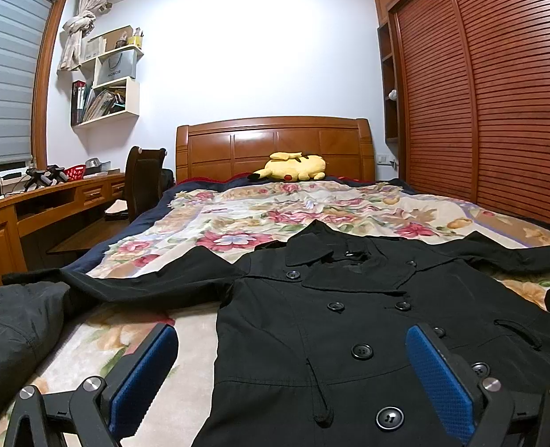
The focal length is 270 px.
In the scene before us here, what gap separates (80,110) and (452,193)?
8.397 feet

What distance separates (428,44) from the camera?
1131 mm

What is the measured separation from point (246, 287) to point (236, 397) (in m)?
0.195

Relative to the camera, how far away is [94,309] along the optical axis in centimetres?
37.4

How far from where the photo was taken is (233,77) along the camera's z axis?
1868 mm

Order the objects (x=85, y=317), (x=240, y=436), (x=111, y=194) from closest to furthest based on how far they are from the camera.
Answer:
(x=240, y=436) < (x=85, y=317) < (x=111, y=194)

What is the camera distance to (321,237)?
619mm

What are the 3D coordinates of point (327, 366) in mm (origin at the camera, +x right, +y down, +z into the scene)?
(52, 143, 245)

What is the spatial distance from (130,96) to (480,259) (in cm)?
219.0

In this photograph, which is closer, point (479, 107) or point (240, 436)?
point (240, 436)

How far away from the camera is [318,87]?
191.8 cm

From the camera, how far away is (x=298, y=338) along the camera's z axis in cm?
29.6

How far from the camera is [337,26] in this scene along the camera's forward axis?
1.797 m

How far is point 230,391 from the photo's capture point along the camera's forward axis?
0.698 feet

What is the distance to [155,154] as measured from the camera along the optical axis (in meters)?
1.411

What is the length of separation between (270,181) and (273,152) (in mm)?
318

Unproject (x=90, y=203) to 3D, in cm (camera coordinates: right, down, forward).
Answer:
(-112.3, -14.8, 139.5)

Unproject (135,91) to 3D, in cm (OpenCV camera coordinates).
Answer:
(-107.8, -103.7, 174.2)

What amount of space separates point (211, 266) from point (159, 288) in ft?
0.296

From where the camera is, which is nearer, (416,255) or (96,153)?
(416,255)

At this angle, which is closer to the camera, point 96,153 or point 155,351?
point 155,351

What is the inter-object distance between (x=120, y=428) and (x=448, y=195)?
4.999 ft

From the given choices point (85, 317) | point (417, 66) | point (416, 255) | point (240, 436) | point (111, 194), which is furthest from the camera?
point (111, 194)
